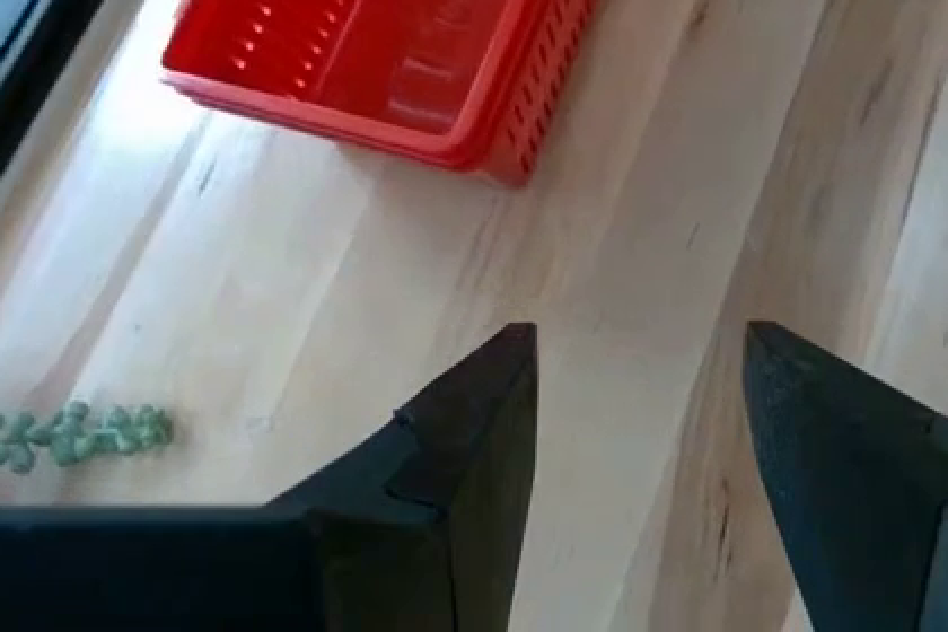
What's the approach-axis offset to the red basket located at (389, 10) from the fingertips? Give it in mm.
Around 196 millimetres to go.
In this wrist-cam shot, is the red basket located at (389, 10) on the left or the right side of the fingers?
Left.
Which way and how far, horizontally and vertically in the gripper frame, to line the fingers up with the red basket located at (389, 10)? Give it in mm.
It's 85 millimetres left and 40 millimetres up.
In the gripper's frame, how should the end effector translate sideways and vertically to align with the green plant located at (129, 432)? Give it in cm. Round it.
Shift 17 centimetres left and 10 centimetres down.
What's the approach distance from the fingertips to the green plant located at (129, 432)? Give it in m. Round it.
Around 0.12 metres to go.
